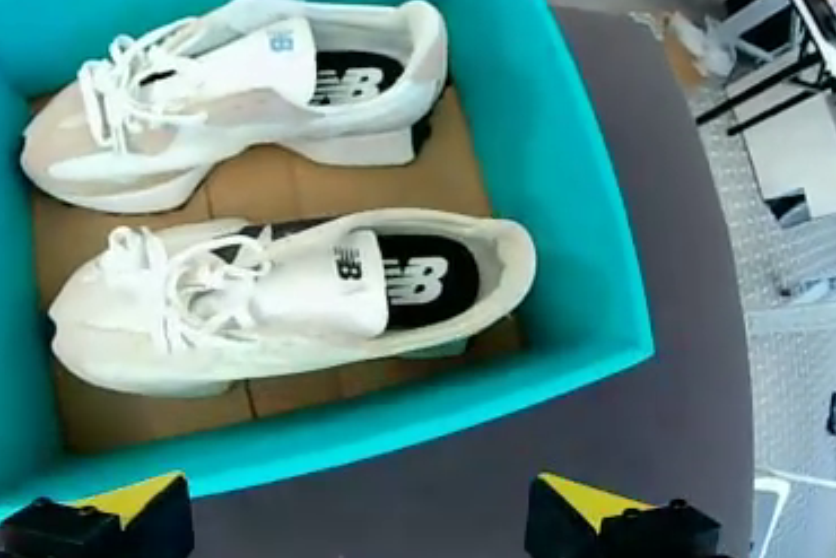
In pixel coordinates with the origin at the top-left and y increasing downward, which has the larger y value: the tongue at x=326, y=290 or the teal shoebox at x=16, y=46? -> the tongue
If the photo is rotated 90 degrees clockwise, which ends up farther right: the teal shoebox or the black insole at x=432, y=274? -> the teal shoebox
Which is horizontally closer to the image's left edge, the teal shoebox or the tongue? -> the teal shoebox
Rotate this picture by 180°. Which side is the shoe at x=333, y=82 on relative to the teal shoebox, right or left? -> left
